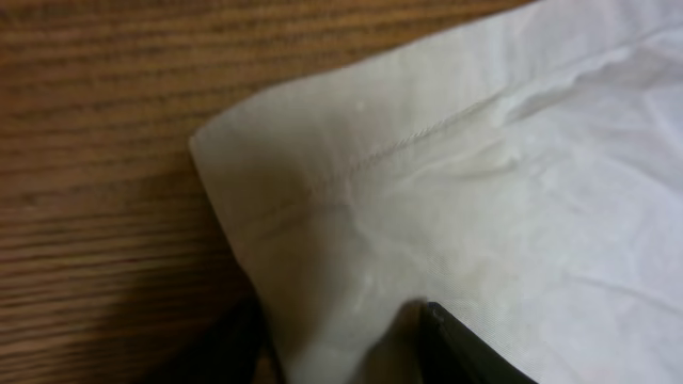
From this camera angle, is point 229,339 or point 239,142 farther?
point 239,142

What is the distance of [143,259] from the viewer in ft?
0.303

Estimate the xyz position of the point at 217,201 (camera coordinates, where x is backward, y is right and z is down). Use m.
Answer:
(-0.095, -0.035, 0.002)

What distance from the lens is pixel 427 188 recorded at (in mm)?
97

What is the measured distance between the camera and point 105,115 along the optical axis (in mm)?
95

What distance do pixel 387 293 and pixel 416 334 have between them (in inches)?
0.59

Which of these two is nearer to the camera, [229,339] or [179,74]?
[229,339]

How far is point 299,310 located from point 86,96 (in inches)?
3.24

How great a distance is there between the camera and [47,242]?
89 mm

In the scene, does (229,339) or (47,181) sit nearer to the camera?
(229,339)

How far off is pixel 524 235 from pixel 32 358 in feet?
0.438

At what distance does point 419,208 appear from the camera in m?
0.094

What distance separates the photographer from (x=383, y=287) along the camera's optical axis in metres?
0.090

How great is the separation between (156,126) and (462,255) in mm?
92

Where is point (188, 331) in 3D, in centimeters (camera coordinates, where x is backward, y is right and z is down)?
(-9.3, -4.1, 3.7)

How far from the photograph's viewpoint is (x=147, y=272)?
0.303 ft

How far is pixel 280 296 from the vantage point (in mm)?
90

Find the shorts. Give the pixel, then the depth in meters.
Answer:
(427, 181), 0.097 meters
